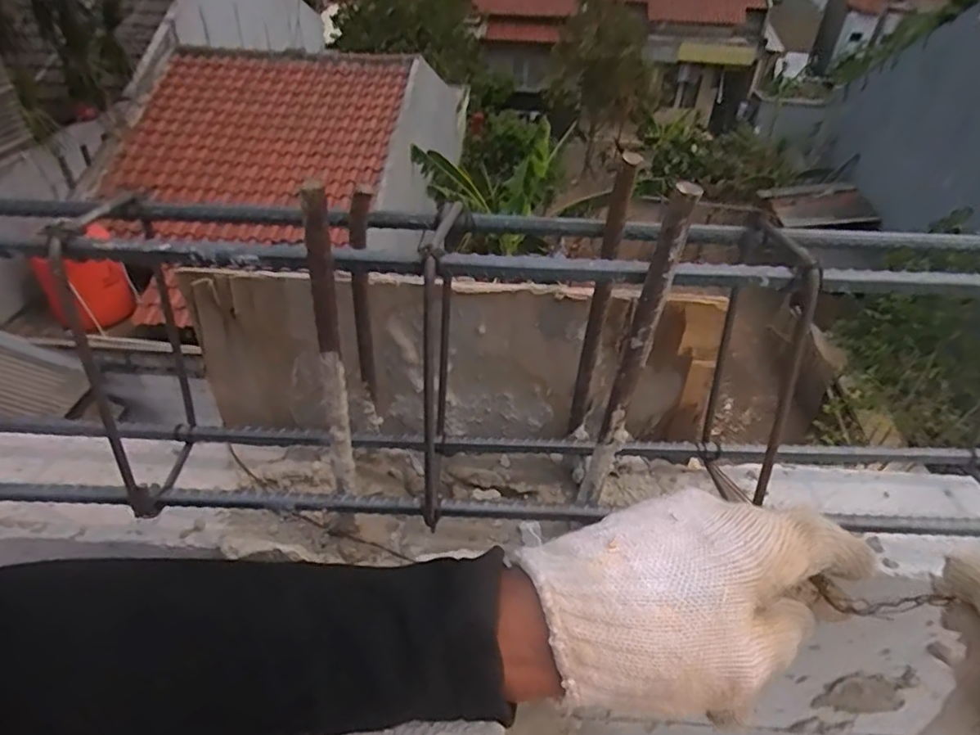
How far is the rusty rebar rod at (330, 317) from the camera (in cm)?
24.5
